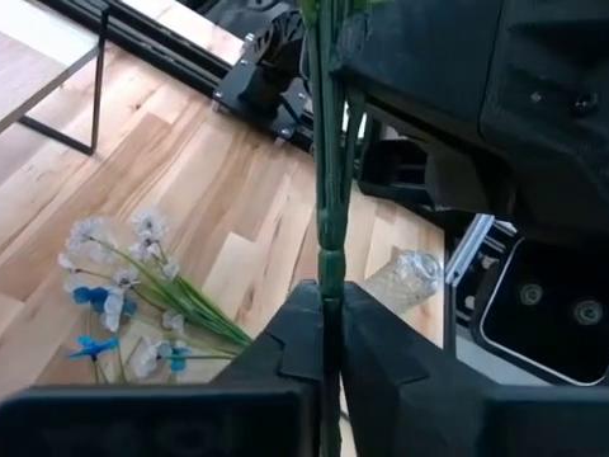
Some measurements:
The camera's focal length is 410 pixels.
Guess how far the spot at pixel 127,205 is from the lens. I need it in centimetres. 44.6 cm.
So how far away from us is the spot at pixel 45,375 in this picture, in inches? 12.8 in.
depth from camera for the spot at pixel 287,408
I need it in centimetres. 3.7 cm.
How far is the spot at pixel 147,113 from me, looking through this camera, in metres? 0.533 m.
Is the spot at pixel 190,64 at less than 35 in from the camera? Yep.
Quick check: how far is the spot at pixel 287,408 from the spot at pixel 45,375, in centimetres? 37.1 cm.
